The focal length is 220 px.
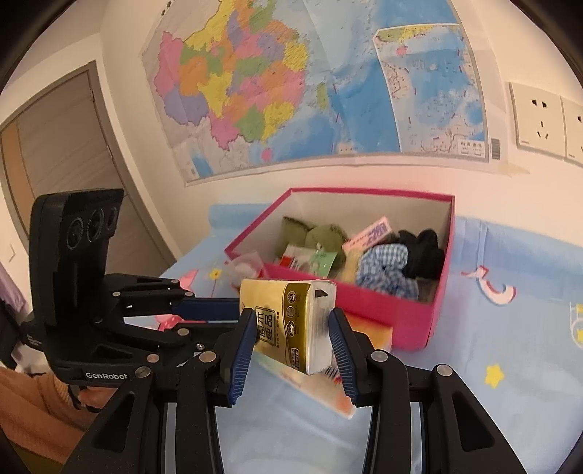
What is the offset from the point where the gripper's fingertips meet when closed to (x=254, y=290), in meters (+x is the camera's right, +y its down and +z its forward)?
(-0.027, -0.015, 0.016)

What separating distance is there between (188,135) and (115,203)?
588mm

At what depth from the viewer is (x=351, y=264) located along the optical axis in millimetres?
259

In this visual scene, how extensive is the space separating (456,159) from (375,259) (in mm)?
189

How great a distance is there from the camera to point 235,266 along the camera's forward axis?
24.1cm

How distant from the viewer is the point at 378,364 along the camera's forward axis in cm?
7.2

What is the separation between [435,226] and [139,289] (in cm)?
35.8

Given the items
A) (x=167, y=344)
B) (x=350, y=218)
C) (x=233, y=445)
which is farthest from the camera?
(x=350, y=218)

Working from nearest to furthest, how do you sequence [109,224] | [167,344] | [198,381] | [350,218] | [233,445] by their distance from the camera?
[198,381] → [167,344] → [109,224] → [233,445] → [350,218]

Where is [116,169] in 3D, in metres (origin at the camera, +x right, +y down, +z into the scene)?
(-1.151, -0.567, 1.035)

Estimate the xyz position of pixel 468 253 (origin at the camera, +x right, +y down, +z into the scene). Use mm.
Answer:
(259, -5, 259)

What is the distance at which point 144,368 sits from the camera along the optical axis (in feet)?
0.212

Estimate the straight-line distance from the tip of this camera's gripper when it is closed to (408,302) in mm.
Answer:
94

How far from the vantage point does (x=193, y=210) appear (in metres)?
0.879

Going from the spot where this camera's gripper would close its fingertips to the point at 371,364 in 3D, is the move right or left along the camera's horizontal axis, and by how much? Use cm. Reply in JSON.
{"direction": "right", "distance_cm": 2.8}

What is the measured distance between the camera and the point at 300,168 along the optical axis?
0.416 m

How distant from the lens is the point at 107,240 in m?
0.132

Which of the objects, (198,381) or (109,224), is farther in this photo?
(109,224)

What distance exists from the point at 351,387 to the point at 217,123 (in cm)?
58.4

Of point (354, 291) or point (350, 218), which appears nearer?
point (354, 291)

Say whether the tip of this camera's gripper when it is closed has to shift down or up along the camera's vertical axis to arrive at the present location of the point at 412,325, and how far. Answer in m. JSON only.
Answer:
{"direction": "down", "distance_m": 0.025}

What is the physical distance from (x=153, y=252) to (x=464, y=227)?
5.384ft

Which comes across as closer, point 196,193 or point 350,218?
point 350,218

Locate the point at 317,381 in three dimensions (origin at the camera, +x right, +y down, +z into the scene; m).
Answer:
(0.021, 0.107, 0.170)

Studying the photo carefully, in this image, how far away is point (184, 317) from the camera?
0.512 ft

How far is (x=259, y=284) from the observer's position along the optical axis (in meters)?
0.142

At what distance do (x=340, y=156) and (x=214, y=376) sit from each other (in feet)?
1.192
